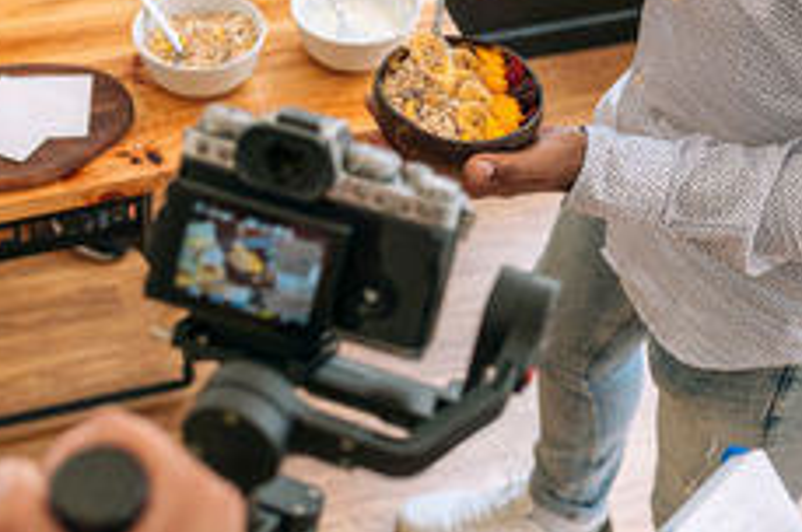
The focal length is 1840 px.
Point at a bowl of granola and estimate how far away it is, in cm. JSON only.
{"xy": [453, 99], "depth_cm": 144.4}
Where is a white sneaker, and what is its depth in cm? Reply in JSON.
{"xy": [499, 530], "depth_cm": 193.6}
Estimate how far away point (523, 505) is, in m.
1.93
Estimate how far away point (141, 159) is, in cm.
154.5
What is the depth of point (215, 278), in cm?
96.1
